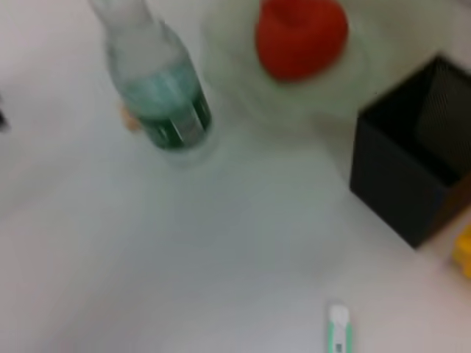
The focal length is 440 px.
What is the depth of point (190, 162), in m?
0.39
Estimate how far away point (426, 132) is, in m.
0.34
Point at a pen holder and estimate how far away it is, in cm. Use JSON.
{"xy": [408, 169], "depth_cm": 26.4}
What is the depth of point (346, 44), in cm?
40.8
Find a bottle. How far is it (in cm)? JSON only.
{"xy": [157, 95], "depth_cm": 32.1}
